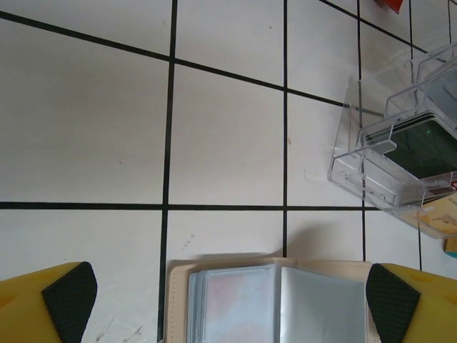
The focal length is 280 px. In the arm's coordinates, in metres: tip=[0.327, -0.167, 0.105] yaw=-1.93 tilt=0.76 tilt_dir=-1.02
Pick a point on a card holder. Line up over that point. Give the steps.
Card holder: at (271, 304)
Where the gripper would land: (152, 242)
Error right in the image ≈ 0.086 m
Error up in the image ≈ -0.048 m
Image right, in the arm's axes = (cos(yaw), sin(yaw)) = (cos(-1.93), sin(-1.93)) = (-0.352, -0.936)
Image up, in the arm's axes = (-sin(yaw), cos(yaw)) = (0.936, -0.352)
Move = error right × image right + error up × image up = 0.086 × (-0.352, -0.936) + (-0.048) × (0.936, -0.352) = (-0.075, -0.064) m
Goal = tip + move = (0.327, -0.167) + (-0.075, -0.064) = (0.252, -0.231) m
Length of the move = √((-0.075)² + (-0.064)²) = 0.099 m
Lined up to begin with (within 0.02 m)? 0.099 ≥ 0.02, so no
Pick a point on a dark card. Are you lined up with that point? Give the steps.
Dark card: at (420, 146)
Where the gripper would land: (152, 242)
Error right in the image ≈ 0.210 m
Error up in the image ≈ 0.075 m
Image right, in the arm's axes = (cos(yaw), sin(yaw)) = (cos(-1.93), sin(-1.93)) = (-0.352, -0.936)
Image up, in the arm's axes = (-sin(yaw), cos(yaw)) = (0.936, -0.352)
Move = error right × image right + error up × image up = 0.210 × (-0.352, -0.936) + 0.075 × (0.936, -0.352) = (-0.004, -0.223) m
Goal = tip + move = (0.327, -0.167) + (-0.004, -0.223) = (0.323, -0.390) m
Length of the move = √((-0.004)² + (-0.223)²) = 0.223 m
Lined up (within 0.02 m)? 0.223 ≥ 0.02, so no
